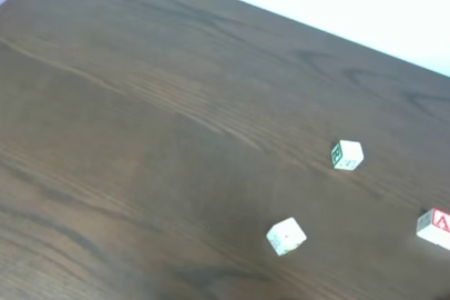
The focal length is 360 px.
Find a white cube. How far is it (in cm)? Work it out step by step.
Pixel: (286, 237)
Endpoints: (272, 245), (299, 227)
Size in pixels = √((299 − 272)² + (245 − 227)²) = 32 px
Real size ≈ 3.8 cm
Depth = focal length × real size / size in pixels = 360 × 3.8 / 32 = 42.8 cm
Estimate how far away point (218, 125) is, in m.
0.538
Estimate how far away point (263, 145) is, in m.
0.528
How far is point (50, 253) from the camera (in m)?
0.410
